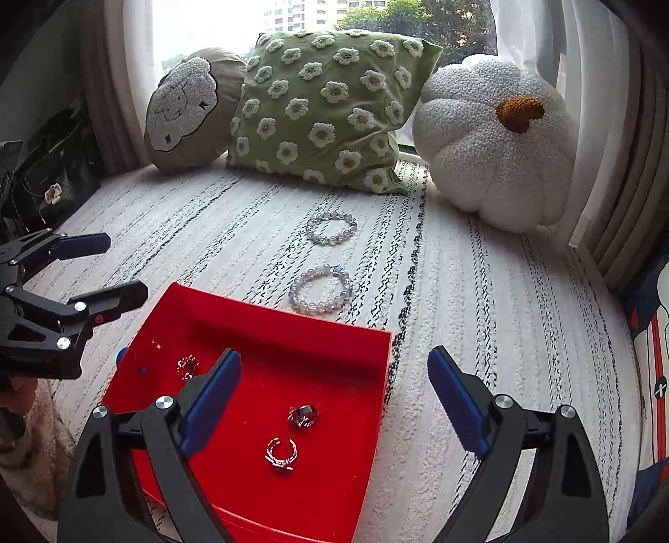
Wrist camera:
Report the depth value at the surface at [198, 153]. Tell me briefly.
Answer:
The surface at [198, 153] is at a depth of 50.9 cm.
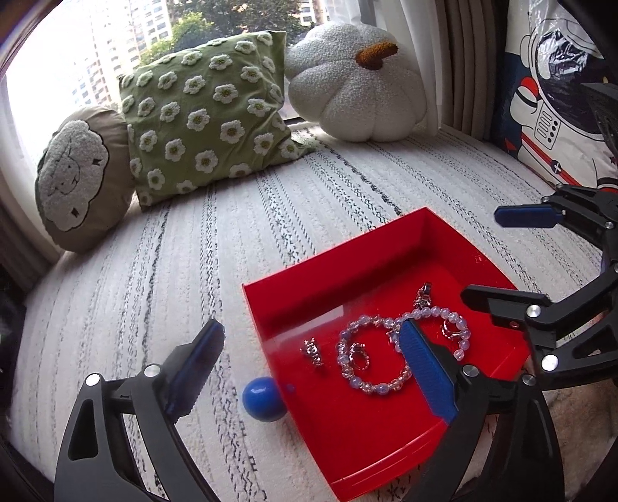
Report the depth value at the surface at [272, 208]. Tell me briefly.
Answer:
The surface at [272, 208] is at a depth of 35.7 cm.
